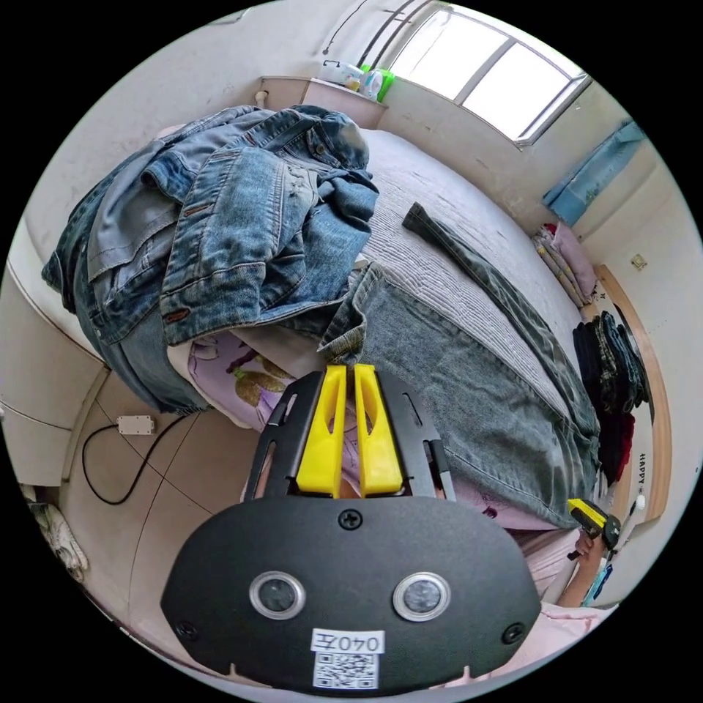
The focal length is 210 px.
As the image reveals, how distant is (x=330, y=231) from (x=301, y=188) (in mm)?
73

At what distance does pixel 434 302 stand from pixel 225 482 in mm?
761

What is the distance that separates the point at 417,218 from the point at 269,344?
1.251 ft

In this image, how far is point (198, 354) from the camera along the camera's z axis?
6.68 inches

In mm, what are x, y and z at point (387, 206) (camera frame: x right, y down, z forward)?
(73, -338, 386)

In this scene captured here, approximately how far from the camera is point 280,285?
19.1 cm

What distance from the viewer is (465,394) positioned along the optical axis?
0.244 metres

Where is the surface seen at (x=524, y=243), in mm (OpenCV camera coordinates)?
(1236, -835, 1056)

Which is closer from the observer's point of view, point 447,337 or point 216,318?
point 216,318

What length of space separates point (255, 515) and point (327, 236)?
0.270m

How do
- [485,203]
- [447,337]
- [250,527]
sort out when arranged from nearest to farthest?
[250,527] < [447,337] < [485,203]

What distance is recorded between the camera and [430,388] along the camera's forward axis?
229mm

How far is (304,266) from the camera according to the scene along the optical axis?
0.208 metres

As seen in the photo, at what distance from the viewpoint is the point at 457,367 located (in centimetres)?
25.2

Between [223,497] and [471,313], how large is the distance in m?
0.844

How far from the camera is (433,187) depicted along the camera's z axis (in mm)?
657

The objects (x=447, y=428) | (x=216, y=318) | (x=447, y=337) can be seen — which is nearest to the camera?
(x=216, y=318)

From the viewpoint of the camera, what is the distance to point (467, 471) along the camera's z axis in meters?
0.197

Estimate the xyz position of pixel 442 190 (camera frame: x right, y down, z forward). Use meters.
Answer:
(0.400, -0.768, 0.706)

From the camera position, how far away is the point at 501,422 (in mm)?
251

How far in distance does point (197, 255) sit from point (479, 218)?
1.089 m

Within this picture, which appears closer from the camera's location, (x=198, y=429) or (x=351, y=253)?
(x=351, y=253)
